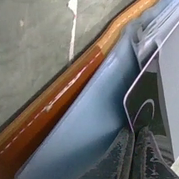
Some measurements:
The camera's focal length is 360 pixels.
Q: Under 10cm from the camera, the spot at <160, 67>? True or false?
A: False.
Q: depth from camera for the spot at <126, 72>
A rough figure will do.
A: 13cm.
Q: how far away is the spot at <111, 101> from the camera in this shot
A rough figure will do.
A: 13cm.
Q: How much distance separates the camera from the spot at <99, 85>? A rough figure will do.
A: 13cm.
